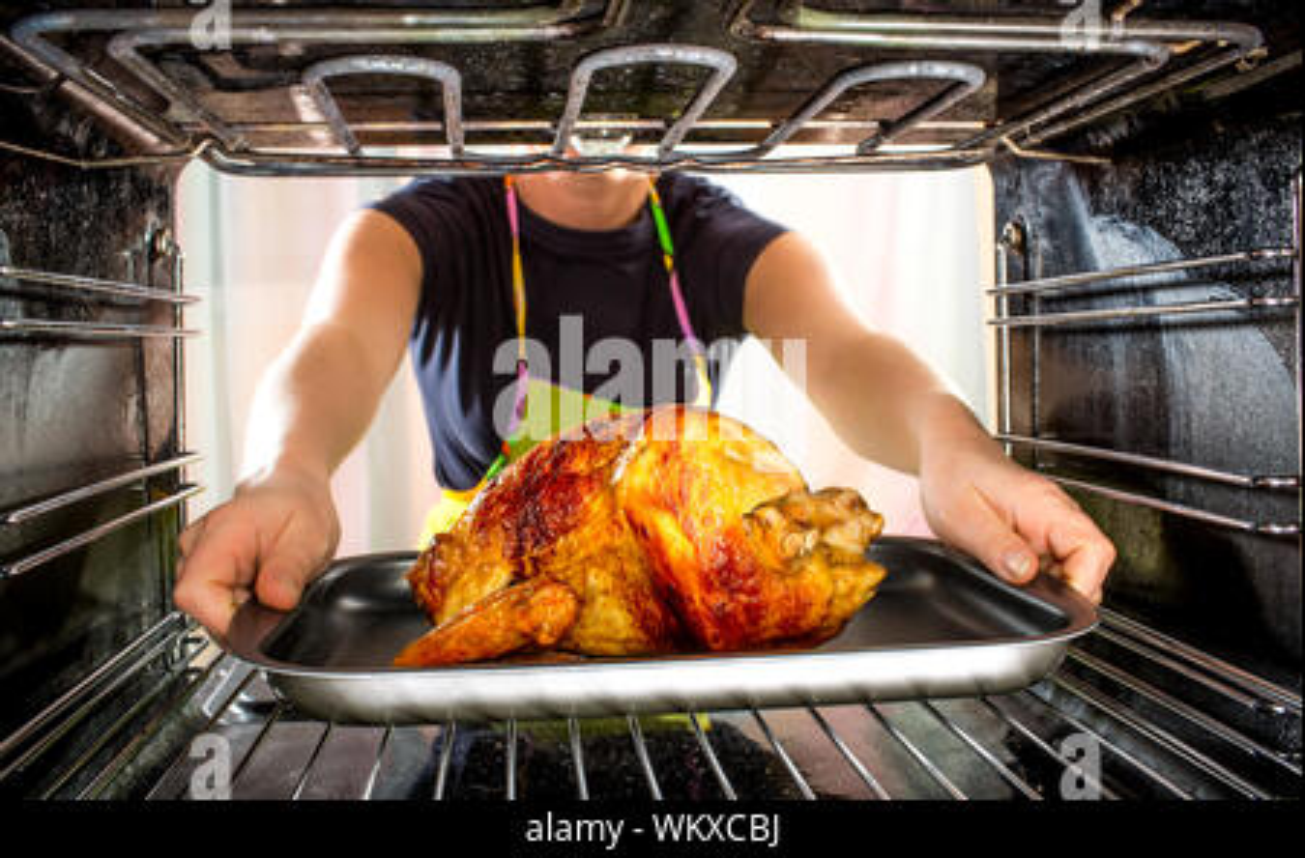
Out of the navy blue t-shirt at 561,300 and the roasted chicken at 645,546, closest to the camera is the roasted chicken.
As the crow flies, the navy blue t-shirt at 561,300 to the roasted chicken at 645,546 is 48 cm.
